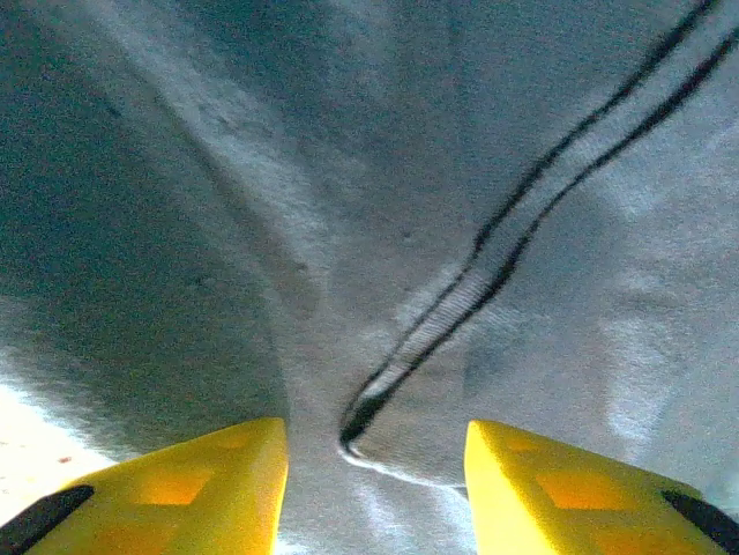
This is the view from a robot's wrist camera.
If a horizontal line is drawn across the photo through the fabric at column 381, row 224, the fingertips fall below it.
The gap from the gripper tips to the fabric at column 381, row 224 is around 0.045m.
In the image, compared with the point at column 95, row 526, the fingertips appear higher.
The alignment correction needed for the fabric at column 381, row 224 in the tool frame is 0.001m right and 0.043m up.
